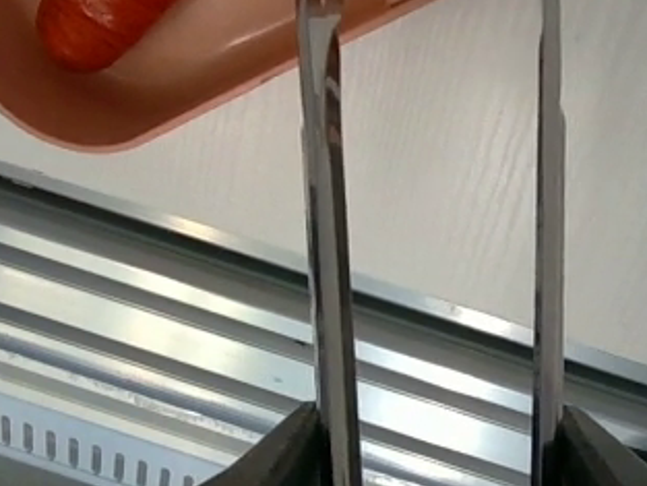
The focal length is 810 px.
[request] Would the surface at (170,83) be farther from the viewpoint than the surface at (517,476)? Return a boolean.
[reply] false
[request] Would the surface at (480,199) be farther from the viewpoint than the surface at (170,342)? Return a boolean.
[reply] false
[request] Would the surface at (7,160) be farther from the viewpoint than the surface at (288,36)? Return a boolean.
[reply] true
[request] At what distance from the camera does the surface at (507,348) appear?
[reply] 30.2cm
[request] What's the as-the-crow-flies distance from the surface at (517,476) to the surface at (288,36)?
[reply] 19.4cm
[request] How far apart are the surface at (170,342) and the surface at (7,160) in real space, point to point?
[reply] 9.0cm
